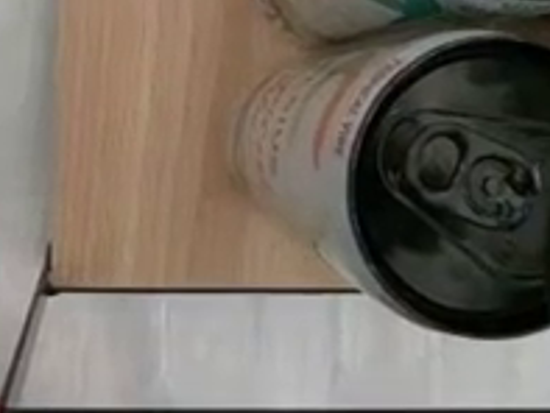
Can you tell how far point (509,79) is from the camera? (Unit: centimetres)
16.6 centimetres
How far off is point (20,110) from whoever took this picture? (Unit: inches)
13.4 inches
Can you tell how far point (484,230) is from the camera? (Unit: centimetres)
16.8 centimetres
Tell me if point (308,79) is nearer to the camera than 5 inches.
nope
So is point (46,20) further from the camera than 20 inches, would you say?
nope
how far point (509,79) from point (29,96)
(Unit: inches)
8.8 inches
